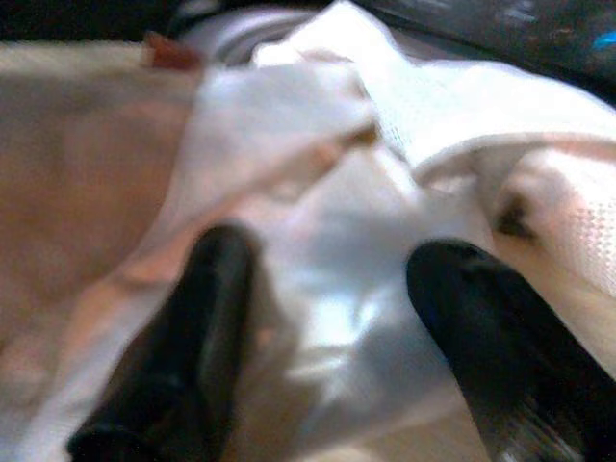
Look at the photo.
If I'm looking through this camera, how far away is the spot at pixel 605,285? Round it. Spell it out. ten centimetres
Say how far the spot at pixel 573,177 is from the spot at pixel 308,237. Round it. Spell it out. seven centimetres
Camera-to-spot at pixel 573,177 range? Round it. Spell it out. ten centimetres
